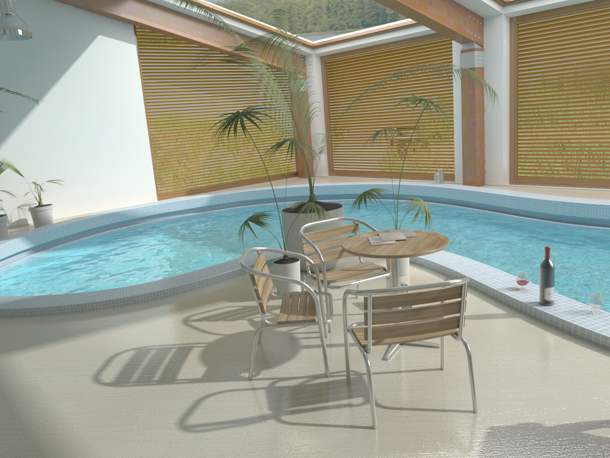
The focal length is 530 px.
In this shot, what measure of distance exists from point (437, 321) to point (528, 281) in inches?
72.1

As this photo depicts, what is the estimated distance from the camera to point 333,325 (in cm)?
403

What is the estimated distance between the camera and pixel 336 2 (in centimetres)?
1779

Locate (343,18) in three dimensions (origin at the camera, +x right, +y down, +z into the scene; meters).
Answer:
(1.30, -7.13, 17.88)

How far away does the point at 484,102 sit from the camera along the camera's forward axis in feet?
32.5

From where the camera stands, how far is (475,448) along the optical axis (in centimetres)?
247

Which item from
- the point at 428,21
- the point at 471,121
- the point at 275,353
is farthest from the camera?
the point at 471,121

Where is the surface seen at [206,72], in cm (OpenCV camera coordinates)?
(-233, -370, 1249)

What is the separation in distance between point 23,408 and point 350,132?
11.1m

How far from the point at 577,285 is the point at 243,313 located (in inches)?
129

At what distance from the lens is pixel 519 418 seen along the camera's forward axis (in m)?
2.67

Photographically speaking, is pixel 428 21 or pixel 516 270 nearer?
pixel 516 270

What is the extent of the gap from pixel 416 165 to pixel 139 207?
34.7 ft

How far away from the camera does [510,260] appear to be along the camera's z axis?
6166 mm

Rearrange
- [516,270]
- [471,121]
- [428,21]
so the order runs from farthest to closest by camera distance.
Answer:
1. [471,121]
2. [428,21]
3. [516,270]

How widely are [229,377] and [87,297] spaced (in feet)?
7.35

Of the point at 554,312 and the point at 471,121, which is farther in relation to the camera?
the point at 471,121

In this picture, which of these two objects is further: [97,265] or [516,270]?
[97,265]

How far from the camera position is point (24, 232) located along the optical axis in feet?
28.5

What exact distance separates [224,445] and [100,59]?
966 cm

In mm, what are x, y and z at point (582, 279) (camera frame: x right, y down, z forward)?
(2807, 514, 5336)

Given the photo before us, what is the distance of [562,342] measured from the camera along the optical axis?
3.45 m

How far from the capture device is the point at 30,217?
9906mm
